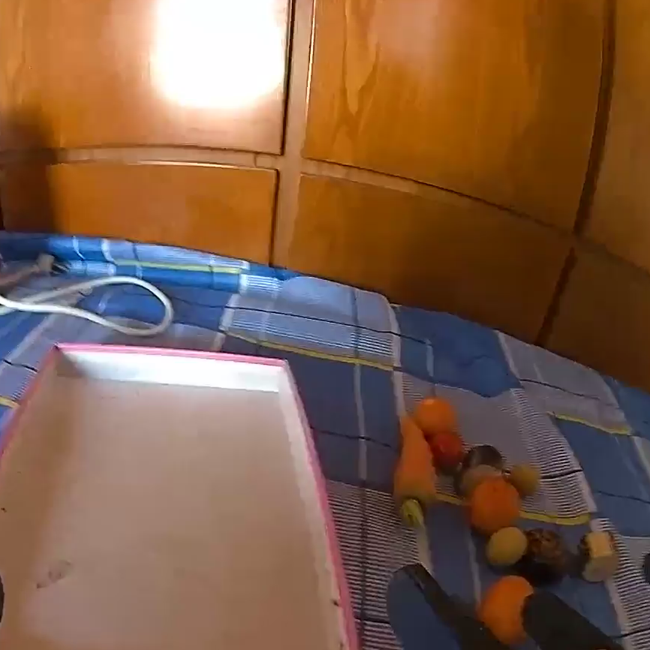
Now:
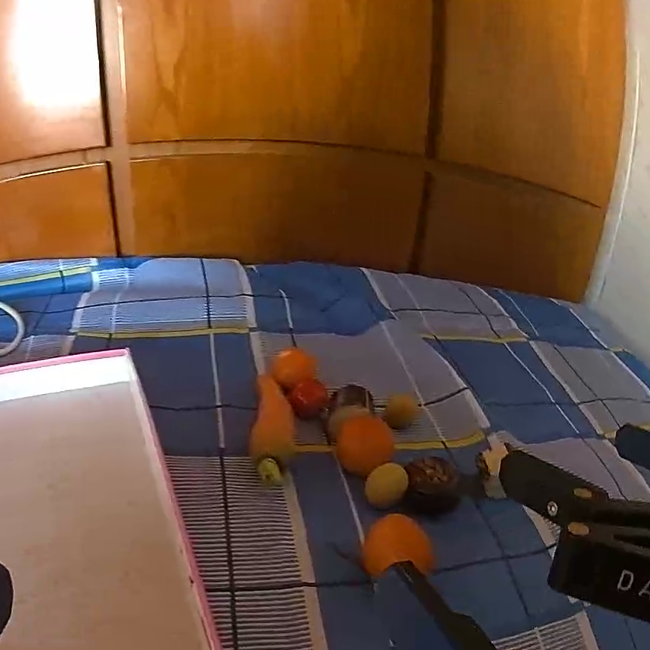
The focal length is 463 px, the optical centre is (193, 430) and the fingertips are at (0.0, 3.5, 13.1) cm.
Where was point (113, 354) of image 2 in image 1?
[270, 363]
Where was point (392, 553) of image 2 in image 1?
[511, 615]
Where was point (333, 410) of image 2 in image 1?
[469, 466]
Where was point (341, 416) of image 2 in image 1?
[478, 474]
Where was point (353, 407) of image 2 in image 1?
[488, 467]
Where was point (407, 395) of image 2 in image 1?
[530, 465]
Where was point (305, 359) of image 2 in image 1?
[447, 410]
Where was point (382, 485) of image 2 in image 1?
[505, 548]
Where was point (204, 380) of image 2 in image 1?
[348, 409]
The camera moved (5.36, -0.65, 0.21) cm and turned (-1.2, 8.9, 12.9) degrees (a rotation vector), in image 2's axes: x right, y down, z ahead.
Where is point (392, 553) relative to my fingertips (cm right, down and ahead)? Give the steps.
In image 1: (511, 615)
Lens distortion: too large to triangulate
Estimated depth ≈ 21.4 cm
Right of the camera ≈ 10.1 cm
Down from the camera ≈ 6.3 cm
From the fingertips = (right, down, depth) - fingertips = (10.1, 6.3, 21.4) - (0.0, 3.5, 13.1) = (10.1, 2.8, 8.3) cm
Is that point where the fingertips would close? no
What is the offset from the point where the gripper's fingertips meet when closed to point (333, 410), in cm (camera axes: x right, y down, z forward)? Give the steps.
In image 1: (469, 466)
Lens distortion: too large to triangulate
Estimated depth ≈ 31.4 cm
Right of the camera ≈ 9.9 cm
Down from the camera ≈ -1.3 cm
From the fingertips = (right, down, depth) - fingertips = (9.9, -1.3, 31.4) - (0.0, 3.5, 13.1) = (9.9, -4.8, 18.3) cm
Is that point where the fingertips would close? no
